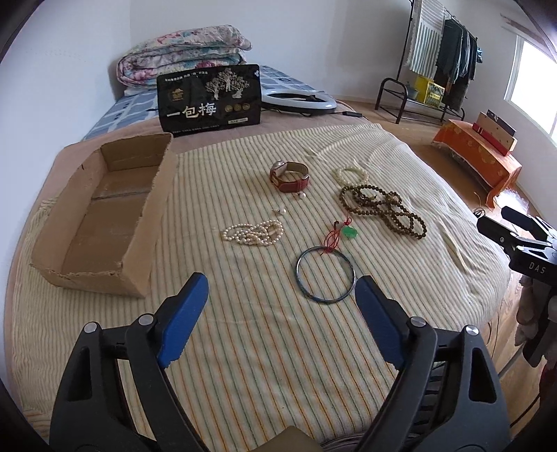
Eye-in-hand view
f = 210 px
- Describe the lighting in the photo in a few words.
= Bright indoor daylight
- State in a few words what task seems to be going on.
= Picking up bracelets and small accessories
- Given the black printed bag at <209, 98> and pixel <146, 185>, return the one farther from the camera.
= black printed bag at <209, 98>
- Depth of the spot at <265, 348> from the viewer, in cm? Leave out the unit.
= 17.1
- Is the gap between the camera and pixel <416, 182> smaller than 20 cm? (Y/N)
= N
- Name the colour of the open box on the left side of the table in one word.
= Brown
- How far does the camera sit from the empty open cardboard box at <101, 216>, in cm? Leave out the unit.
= 24.2
